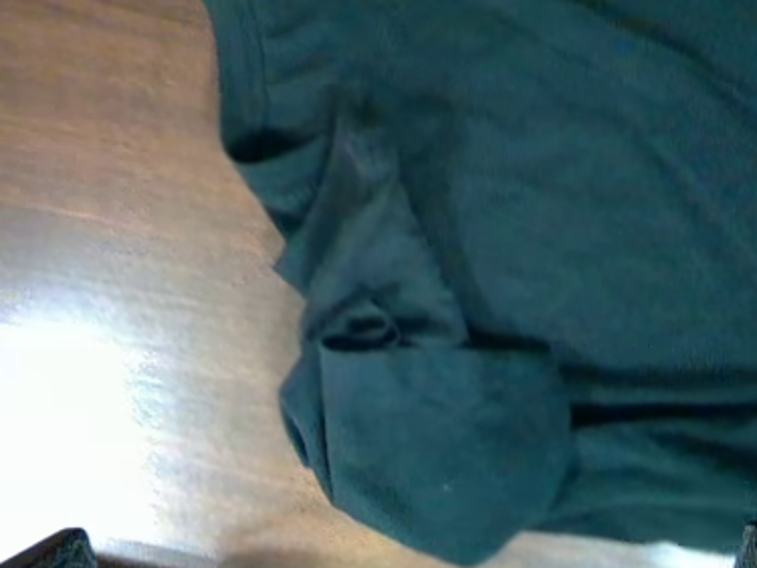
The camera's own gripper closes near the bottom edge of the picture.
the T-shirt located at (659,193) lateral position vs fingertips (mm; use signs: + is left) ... -119
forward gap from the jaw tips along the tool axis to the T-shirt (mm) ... 258
